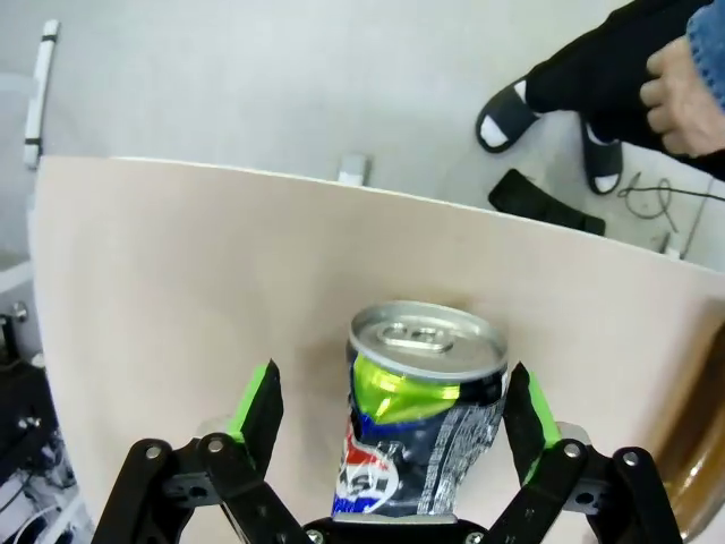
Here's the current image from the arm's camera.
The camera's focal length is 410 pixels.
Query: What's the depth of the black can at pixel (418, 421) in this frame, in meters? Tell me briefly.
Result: Close to 0.110 metres.
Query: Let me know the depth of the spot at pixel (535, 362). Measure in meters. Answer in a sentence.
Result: I'd estimate 0.155 metres.
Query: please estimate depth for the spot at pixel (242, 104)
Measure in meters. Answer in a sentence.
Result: It's about 0.955 metres away.
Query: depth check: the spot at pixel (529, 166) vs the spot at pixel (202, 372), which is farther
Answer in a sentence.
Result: The spot at pixel (529, 166) lies farther out.
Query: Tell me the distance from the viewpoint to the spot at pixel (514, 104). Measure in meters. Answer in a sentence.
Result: It's roughly 0.868 metres from the lens.
